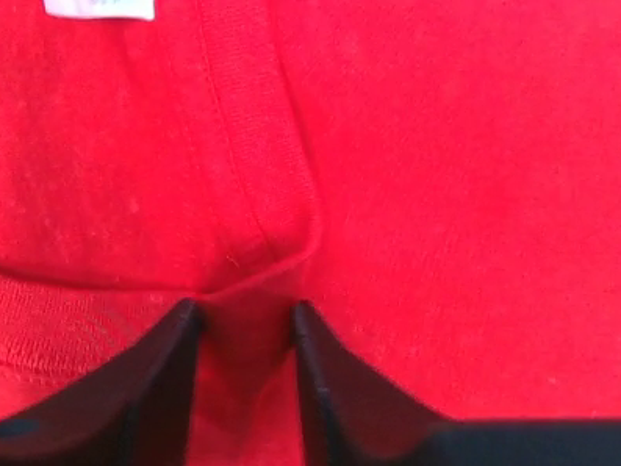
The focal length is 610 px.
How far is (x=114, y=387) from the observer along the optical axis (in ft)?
0.296

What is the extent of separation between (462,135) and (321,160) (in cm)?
3.5

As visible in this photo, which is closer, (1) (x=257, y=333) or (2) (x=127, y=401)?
(2) (x=127, y=401)

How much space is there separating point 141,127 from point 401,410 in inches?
3.76

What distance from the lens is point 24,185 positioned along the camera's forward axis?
0.143 m

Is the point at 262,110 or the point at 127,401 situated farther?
the point at 262,110

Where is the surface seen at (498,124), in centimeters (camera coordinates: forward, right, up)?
(15.3, 4.6, 2.6)

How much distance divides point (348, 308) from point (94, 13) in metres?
0.094

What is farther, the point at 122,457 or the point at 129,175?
the point at 129,175

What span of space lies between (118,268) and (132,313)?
0.038 ft

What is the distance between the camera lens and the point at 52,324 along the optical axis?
0.143 meters

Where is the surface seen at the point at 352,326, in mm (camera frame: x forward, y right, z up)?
(159, 11, -24)

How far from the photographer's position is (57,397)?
0.283 feet

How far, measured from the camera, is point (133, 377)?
3.72 inches

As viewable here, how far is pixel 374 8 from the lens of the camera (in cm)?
14.7

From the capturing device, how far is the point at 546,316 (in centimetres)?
16.0

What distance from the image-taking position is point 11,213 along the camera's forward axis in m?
0.143

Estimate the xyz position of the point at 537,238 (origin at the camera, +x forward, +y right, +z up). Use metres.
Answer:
(0.157, 0.057, -0.001)

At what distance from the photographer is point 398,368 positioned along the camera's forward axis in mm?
160

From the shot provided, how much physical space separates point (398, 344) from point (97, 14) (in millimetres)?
109

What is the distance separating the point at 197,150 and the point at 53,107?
0.118ft
